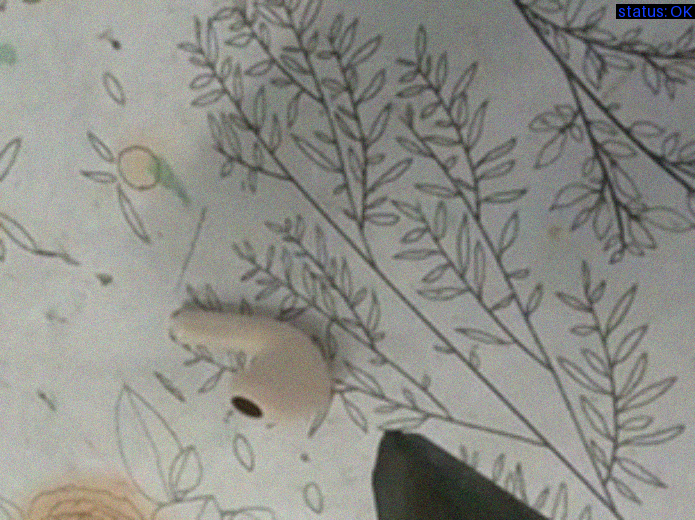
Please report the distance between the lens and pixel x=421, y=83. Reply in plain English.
It's about 18.1 cm away.
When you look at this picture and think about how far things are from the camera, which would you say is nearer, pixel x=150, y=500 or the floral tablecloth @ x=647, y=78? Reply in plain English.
Closer: the floral tablecloth @ x=647, y=78
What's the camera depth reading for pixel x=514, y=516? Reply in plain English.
11.2 cm from the camera.
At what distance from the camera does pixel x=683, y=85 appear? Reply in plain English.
I'd say 17.2 cm.
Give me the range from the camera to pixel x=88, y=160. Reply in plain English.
Looks like 20.0 cm.
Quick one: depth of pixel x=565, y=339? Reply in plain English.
Around 18.7 cm.
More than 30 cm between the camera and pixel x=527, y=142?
No
